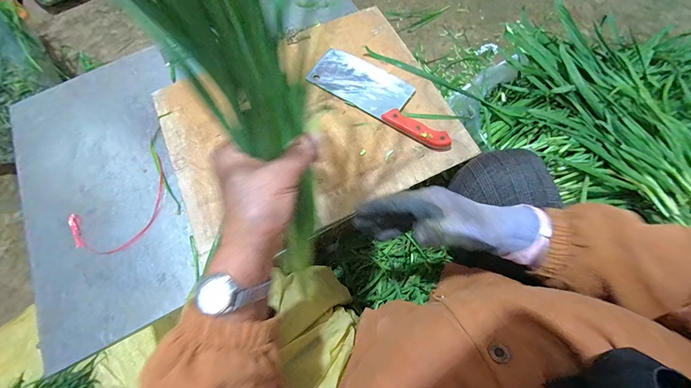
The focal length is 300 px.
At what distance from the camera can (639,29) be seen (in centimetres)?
100.2

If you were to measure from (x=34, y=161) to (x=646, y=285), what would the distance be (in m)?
0.92

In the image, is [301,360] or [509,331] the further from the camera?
[301,360]

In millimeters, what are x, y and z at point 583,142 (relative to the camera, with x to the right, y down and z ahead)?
(384, -83, 483)

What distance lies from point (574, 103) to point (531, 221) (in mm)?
323

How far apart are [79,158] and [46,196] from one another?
0.09 meters

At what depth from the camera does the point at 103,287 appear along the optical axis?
1.580ft

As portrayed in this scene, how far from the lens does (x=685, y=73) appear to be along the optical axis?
1.741 ft

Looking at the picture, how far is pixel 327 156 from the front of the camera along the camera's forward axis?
1.717ft

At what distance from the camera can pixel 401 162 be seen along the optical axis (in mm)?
517

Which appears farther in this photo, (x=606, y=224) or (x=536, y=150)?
(x=536, y=150)

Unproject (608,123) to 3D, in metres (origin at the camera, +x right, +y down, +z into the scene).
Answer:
(0.413, -0.112, 0.472)

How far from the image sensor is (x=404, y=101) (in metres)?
0.54

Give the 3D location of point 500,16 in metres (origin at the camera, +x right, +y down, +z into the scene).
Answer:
(0.540, -0.619, 1.043)

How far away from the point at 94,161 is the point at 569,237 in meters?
0.74

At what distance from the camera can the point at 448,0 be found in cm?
110.4

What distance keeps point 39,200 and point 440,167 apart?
2.353ft

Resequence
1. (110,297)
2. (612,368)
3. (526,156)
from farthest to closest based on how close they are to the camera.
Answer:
1. (110,297)
2. (526,156)
3. (612,368)

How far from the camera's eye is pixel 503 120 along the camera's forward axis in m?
0.55

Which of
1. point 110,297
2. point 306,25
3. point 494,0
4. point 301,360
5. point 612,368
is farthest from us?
point 494,0

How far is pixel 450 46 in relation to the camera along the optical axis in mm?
1018

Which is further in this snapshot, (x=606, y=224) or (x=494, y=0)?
(x=494, y=0)

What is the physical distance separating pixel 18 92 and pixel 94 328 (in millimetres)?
783
